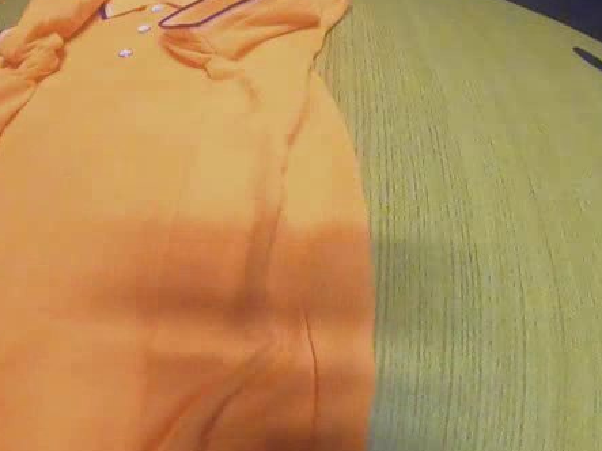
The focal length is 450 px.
which one closer to camera, point column 586, row 368 or point column 11, row 76?
a. point column 586, row 368
b. point column 11, row 76
a
What depth would a depth sensor at the camera report for point column 322, row 425?
a. 3.9 inches
b. 1.8 inches
c. 2.7 inches
d. 5.6 inches
d
Give me the direct distance from point column 465, row 300 to point column 322, row 425.
a. 6.7 inches
b. 3.5 inches
b
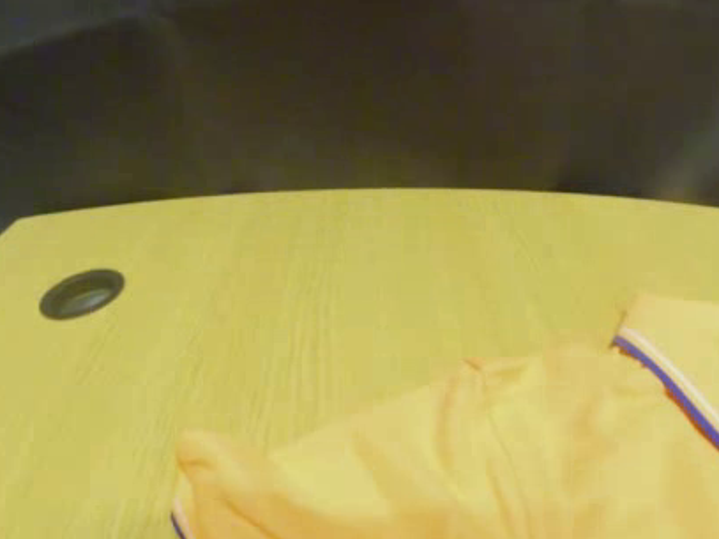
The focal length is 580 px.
which one closer to camera, point column 428, row 106 or point column 438, row 301?
a. point column 438, row 301
b. point column 428, row 106
a
What depth would a depth sensor at the camera report for point column 128, row 221?
a. 16.2 inches
b. 30.9 inches
a
Give me the direct distance from point column 128, row 221 to point column 712, row 317.
a. 48.3 inches
b. 9.0 inches
c. 27.6 inches
d. 15.7 inches
d
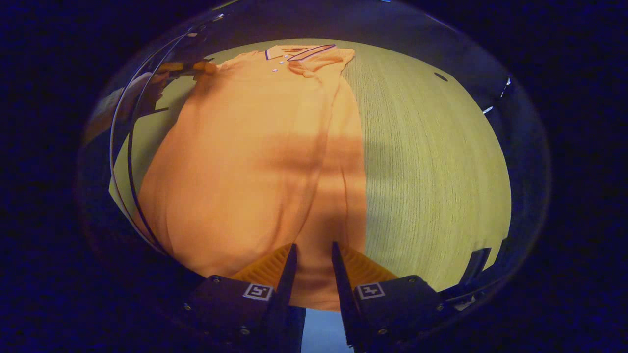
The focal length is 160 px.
which one closer to camera, point column 233, row 270 or point column 435, row 125?
a. point column 435, row 125
b. point column 233, row 270
b
What depth would a depth sensor at the camera report for point column 423, row 195?
a. 6.1 inches
b. 11.5 inches
c. 3.2 inches
d. 1.7 inches
a
Give me the direct distance from point column 292, row 66 to point column 423, row 195.
a. 46.9 inches
b. 23.9 inches
c. 12.2 inches
d. 92.1 inches
c
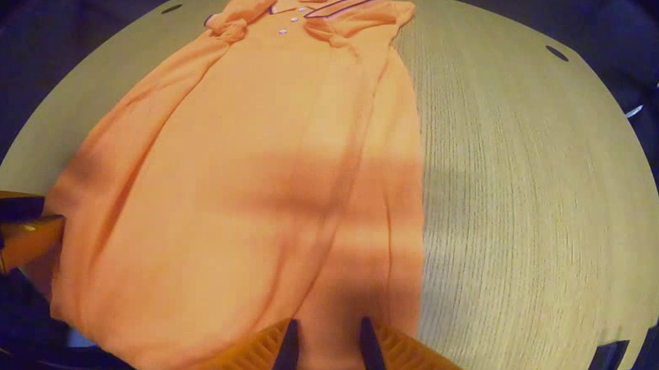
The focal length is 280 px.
which one closer to camera, point column 482, row 119 or point column 514, row 310?
a. point column 482, row 119
b. point column 514, row 310
b
What depth would a depth sensor at the camera report for point column 418, row 120?
a. 2.2 inches
b. 3.4 inches
c. 7.8 inches
d. 5.1 inches
c
Give me the direct distance from point column 482, row 119 to point column 412, row 311.
a. 1.8 inches
b. 7.4 inches
c. 3.6 inches
b
